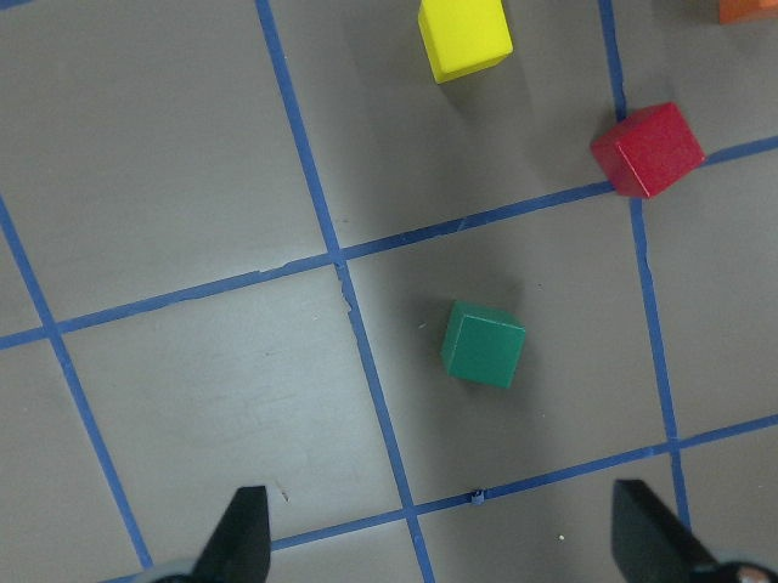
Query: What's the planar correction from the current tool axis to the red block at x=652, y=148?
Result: right 0.165 m, up 0.131 m
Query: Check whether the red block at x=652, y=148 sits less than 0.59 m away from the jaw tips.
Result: yes
